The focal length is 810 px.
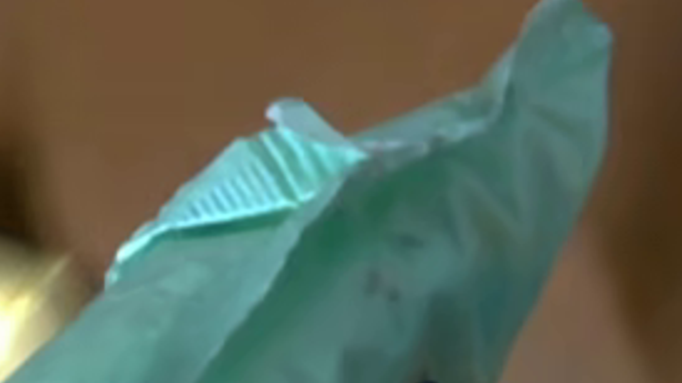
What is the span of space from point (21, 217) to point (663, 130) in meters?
0.201

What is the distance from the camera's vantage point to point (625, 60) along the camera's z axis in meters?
0.225

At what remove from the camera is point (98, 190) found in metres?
0.263

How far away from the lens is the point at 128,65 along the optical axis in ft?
0.871

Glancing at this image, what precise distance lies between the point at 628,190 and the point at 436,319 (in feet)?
0.481

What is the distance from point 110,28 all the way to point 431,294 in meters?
0.211

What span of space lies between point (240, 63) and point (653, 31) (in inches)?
4.59

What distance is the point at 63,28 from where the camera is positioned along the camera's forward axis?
274mm

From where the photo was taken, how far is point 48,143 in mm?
271

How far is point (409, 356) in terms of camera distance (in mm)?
85

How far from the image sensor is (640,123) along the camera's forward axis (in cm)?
22.2

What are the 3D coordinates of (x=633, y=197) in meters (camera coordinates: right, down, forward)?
(0.075, 0.002, 0.220)

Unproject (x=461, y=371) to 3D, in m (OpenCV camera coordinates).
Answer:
(0.014, 0.021, 0.095)

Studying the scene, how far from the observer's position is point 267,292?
75 mm

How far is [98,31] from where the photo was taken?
27.0cm

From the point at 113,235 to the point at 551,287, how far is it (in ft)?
0.449

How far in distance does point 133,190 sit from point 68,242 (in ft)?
0.099

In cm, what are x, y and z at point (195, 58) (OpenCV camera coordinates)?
(-4.7, -4.2, 25.9)
